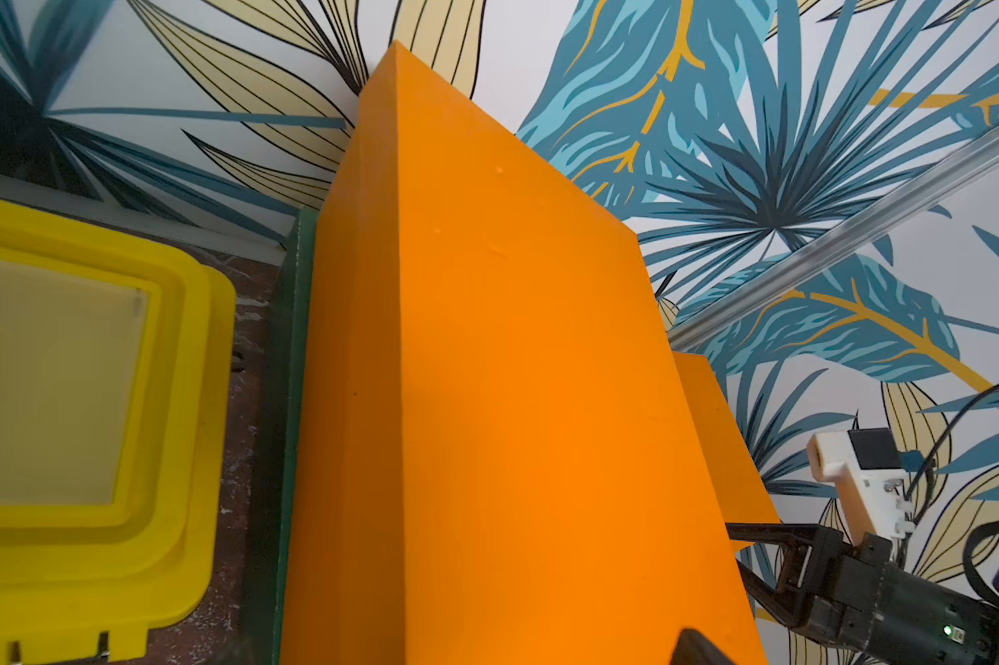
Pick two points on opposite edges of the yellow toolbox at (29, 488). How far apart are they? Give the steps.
Actual span ≈ 17.2 cm
Edges: (29, 208), (29, 664)
Apparent span = 664 - 208 = 456 px
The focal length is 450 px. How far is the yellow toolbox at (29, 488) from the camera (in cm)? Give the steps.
Distance = focal length * actual span / apparent span = 450 * 17.2 / 456 = 17.0 cm
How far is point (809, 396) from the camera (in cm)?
67.8
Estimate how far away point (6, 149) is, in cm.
35.5
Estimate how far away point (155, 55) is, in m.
0.321
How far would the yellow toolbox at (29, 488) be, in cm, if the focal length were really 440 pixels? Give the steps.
Distance = focal length * actual span / apparent span = 440 * 17.2 / 456 = 16.6 cm
